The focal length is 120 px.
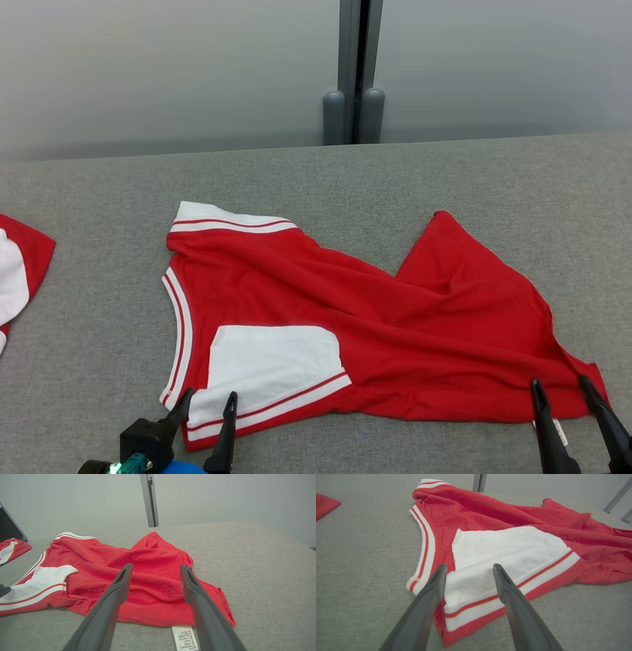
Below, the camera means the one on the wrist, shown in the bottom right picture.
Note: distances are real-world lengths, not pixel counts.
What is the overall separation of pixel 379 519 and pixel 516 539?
209mm

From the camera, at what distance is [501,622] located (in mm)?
111

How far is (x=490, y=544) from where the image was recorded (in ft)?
0.499

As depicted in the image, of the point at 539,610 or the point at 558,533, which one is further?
the point at 558,533

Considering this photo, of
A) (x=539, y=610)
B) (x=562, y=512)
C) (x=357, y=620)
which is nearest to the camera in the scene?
(x=357, y=620)

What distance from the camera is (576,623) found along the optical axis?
4.74 inches

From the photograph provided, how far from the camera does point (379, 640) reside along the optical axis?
88mm

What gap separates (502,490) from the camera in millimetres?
644

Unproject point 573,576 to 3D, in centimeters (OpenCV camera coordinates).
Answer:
(11.2, 1.9, 13.3)

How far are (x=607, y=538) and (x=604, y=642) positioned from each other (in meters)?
0.161

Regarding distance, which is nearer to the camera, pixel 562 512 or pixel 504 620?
pixel 504 620

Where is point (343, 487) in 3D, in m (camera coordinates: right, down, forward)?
(-0.557, -0.310, 0.472)

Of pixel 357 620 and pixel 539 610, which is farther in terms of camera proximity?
pixel 539 610

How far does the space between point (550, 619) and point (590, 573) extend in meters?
0.091

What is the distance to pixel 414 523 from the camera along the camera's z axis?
183 mm

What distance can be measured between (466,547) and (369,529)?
0.458 feet

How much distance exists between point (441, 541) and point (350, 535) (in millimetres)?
122

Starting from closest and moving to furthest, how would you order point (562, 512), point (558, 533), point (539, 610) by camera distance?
point (539, 610)
point (558, 533)
point (562, 512)

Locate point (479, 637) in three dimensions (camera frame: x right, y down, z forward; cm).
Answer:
(0.5, 6.6, 10.1)

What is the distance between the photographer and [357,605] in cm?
10.0

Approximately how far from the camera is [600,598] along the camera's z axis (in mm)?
143

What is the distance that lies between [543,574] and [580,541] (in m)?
0.119

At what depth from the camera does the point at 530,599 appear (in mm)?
123
